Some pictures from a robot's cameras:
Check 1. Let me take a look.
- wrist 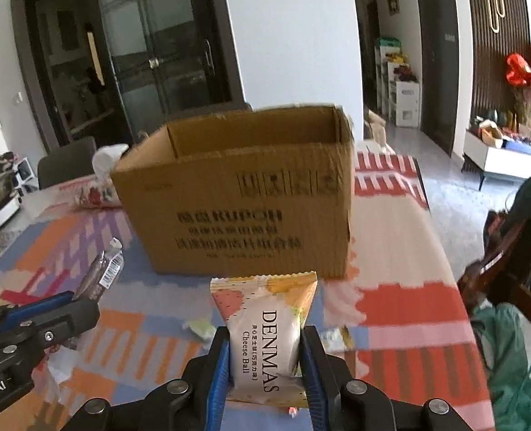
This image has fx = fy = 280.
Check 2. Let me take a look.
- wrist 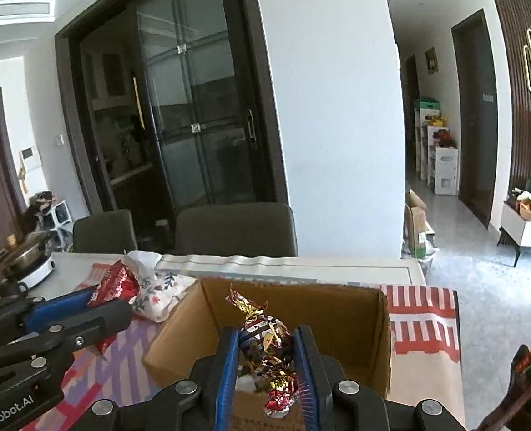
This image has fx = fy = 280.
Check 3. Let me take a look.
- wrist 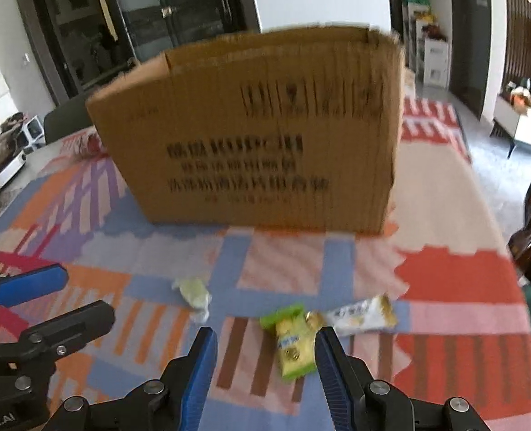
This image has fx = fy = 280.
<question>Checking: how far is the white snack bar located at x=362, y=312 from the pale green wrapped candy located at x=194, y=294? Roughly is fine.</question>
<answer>5 inches.</answer>
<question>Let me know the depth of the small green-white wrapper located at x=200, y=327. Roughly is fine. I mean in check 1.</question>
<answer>10 inches.</answer>
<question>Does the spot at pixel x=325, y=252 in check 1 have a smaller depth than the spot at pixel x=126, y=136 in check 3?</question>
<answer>No.</answer>
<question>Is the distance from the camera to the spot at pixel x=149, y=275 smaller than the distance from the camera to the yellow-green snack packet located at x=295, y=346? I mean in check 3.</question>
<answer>No.</answer>
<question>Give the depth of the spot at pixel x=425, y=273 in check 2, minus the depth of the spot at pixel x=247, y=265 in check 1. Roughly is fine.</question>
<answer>46 inches.</answer>
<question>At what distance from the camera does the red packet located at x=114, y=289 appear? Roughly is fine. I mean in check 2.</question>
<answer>6 inches.</answer>
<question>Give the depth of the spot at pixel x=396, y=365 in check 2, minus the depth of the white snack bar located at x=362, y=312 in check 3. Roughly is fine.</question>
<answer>7 inches.</answer>
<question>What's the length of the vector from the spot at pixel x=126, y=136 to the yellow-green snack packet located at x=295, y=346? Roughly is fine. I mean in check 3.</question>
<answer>8 inches.</answer>
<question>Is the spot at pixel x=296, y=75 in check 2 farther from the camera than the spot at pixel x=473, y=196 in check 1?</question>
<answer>No.</answer>
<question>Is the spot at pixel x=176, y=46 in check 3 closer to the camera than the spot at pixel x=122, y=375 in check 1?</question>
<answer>No.</answer>
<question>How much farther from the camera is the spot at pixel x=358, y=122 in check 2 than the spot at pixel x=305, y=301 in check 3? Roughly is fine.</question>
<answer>40 inches.</answer>
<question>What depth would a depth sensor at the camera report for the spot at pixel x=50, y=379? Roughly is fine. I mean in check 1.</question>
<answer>8 inches.</answer>
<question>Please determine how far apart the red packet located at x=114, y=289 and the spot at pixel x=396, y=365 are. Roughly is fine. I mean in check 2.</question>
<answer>15 inches.</answer>
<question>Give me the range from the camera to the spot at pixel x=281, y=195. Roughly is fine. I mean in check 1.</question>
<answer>9 inches.</answer>
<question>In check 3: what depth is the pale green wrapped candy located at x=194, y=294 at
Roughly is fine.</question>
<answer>8 inches.</answer>
